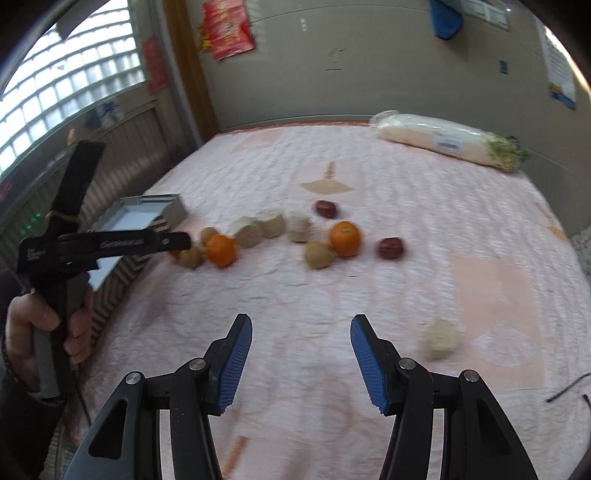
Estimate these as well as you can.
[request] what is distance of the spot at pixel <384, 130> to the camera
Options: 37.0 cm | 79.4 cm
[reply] 37.0 cm
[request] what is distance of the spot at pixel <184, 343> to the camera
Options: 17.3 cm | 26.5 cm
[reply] 17.3 cm
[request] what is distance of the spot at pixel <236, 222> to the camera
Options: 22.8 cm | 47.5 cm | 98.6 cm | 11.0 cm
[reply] 22.8 cm
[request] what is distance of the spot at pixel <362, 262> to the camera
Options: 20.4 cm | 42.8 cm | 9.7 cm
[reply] 20.4 cm
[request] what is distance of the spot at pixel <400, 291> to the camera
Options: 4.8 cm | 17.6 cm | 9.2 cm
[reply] 17.6 cm
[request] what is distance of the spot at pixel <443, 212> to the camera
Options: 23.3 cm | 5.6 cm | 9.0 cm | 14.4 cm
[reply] 23.3 cm
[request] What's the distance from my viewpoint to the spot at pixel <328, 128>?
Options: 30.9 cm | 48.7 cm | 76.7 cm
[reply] 48.7 cm
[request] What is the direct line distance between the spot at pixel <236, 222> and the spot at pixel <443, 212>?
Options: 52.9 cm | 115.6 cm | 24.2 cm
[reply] 24.2 cm
